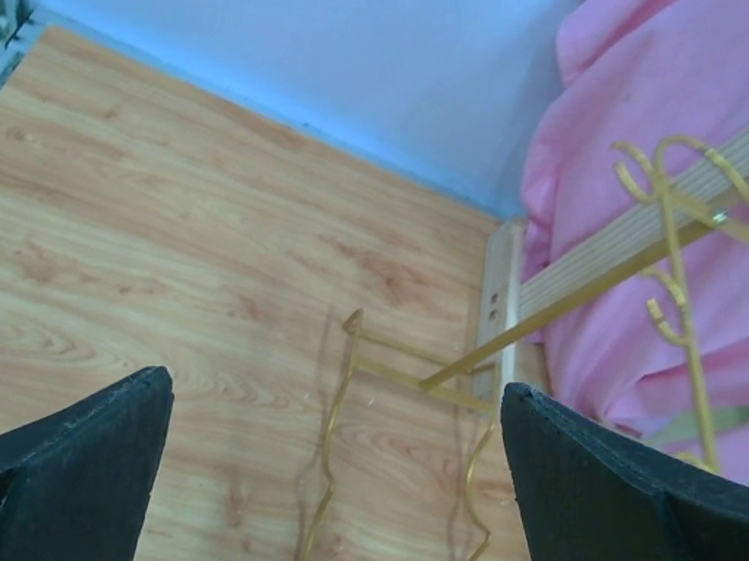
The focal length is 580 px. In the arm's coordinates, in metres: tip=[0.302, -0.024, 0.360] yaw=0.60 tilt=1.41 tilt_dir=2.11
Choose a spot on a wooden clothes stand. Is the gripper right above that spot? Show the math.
Wooden clothes stand: at (694, 202)
Spot straight below the gripper: (166, 550)
Error right in the picture ≈ 0.192 m
Error up in the picture ≈ 0.137 m
Picture right, in the arm's axes = (cos(yaw), sin(yaw)) = (cos(0.60), sin(0.60)) = (0.825, 0.565)
Picture up, in the arm's axes = (-sin(yaw), cos(yaw)) = (-0.565, 0.825)
Move = error right × picture right + error up × picture up = 0.192 × (0.825, 0.565) + 0.137 × (-0.565, 0.825) = (0.081, 0.222) m
Target = tip + move = (0.302, -0.024) + (0.081, 0.222) = (0.383, 0.198) m
Length of the move = √(0.081² + 0.222²) = 0.236 m
Lined up (within 0.02 m)? 0.236 ≥ 0.02, so no
